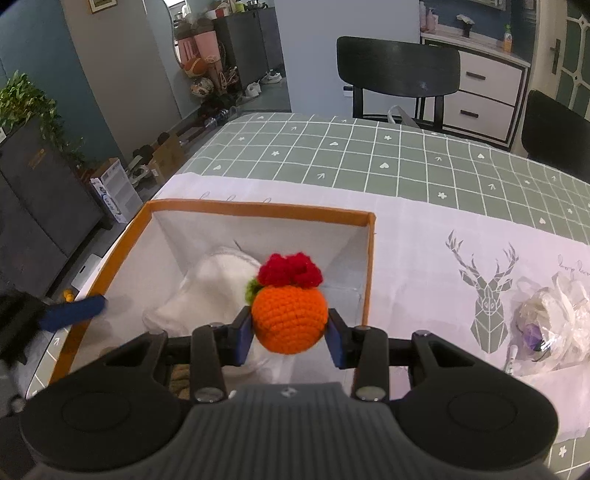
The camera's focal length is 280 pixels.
**Question:** Planning a pinch grasp: is the orange crochet ball at (290, 317) narrower than the 20 mm finger gap?
**Answer:** nope

**Question:** What's the distance to the orange crochet ball at (290, 317) from the camera position?
**Answer:** I'd say 109 mm.

